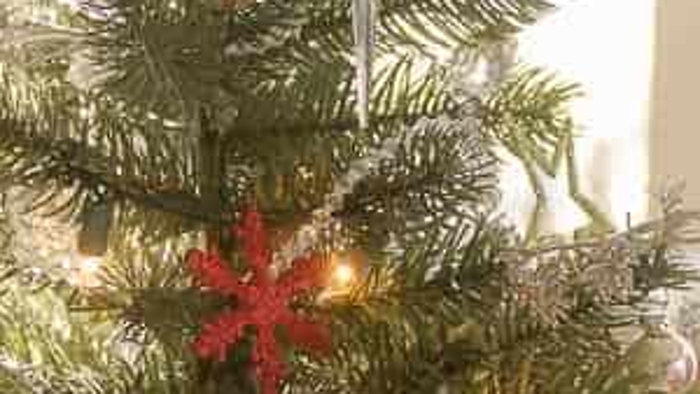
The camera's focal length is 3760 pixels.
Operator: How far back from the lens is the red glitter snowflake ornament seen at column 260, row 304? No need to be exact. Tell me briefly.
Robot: Approximately 4 ft.
